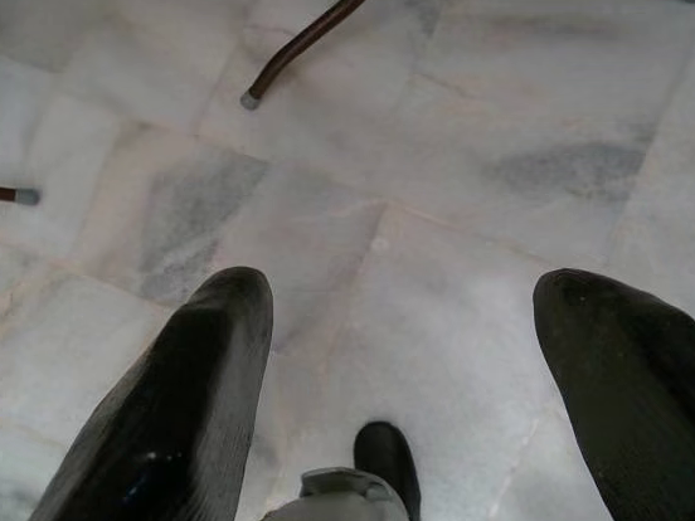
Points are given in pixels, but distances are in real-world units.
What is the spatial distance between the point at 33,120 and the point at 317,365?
0.64 metres

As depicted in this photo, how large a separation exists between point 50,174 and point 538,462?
2.714ft

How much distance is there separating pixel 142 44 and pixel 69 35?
0.14 meters

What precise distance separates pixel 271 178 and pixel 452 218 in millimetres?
265

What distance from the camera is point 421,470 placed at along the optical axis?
630 mm

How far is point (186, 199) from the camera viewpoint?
2.451 ft

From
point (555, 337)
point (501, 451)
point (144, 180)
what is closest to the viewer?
point (555, 337)

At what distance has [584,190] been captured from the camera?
0.67 metres

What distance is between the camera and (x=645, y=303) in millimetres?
76

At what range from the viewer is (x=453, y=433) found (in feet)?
2.08

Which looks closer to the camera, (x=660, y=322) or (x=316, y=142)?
(x=660, y=322)

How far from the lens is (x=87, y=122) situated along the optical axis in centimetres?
80.6

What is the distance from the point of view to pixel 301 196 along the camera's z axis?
0.72 metres

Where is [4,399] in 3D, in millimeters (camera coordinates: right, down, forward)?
(-513, 208, 731)

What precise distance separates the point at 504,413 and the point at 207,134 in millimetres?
578

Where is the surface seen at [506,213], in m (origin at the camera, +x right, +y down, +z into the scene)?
(0.211, -0.064, 0.680)

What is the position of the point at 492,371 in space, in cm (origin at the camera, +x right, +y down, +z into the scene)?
(18.0, 13.8, 64.1)

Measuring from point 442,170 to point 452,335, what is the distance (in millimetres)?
225

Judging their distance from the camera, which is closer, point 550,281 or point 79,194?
point 550,281

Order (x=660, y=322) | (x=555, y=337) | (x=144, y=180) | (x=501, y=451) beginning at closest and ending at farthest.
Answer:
(x=660, y=322) < (x=555, y=337) < (x=501, y=451) < (x=144, y=180)

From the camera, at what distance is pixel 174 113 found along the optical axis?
78.5cm

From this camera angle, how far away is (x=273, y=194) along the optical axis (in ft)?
2.38

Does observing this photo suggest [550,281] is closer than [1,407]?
Yes
